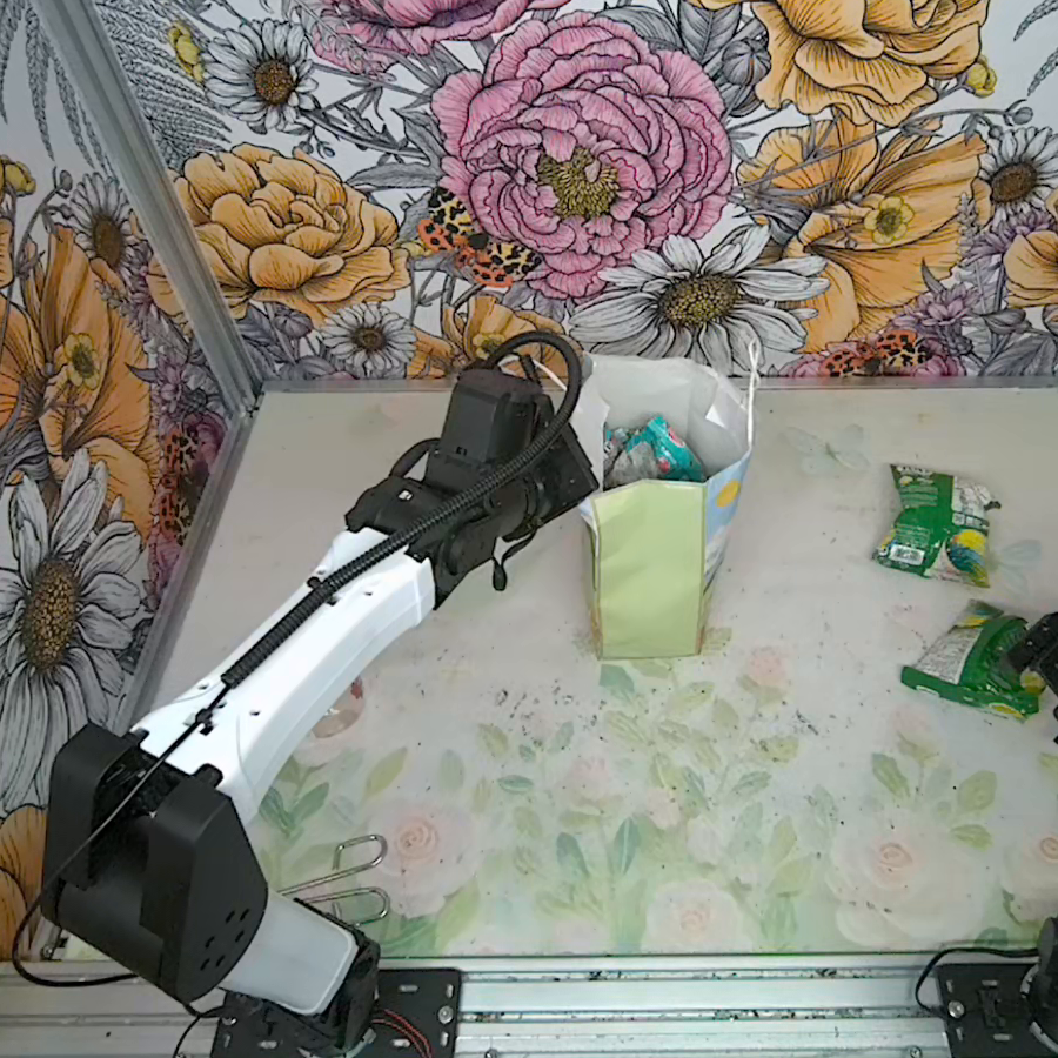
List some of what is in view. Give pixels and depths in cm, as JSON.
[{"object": "metal paper clip", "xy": [314, 886], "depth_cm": 82.8}]
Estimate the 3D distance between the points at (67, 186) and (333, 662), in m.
0.685
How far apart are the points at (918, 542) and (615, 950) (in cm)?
53.8
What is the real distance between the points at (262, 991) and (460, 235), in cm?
80.9
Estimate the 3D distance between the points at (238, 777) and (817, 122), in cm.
86.2
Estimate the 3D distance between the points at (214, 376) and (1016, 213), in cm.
105.4
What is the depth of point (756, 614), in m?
1.008
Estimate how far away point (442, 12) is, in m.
0.898
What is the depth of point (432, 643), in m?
0.985
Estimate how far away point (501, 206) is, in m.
1.064
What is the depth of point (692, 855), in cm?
84.1
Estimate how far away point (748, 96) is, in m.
0.969
